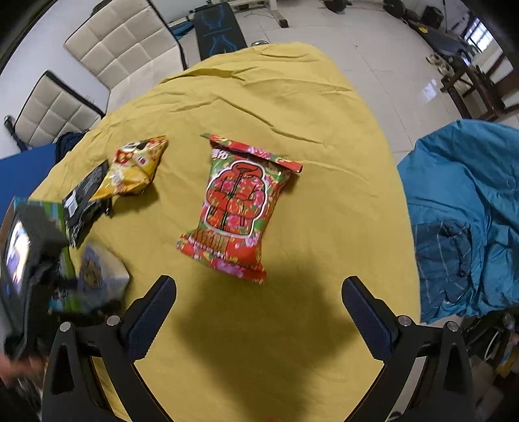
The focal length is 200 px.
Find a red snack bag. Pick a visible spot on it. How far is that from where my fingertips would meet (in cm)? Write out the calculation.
Where the fingertips would meet: at (260, 277), depth ≈ 12.9 cm
Red snack bag: at (240, 207), depth ≈ 15.0 cm
Forward = object depth − fingertip depth = 15.0 − 12.9 = 2.1 cm
Right of the fingertips ≈ -1.5 cm
Down from the fingertips ≈ -4.7 cm
Straight-line distance = √(forward² + right² + down²) = √(2.1² + (-1.5)² + (-4.7)²) = 5.4 cm
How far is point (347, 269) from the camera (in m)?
0.152
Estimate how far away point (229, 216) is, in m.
0.150
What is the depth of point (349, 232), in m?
0.153
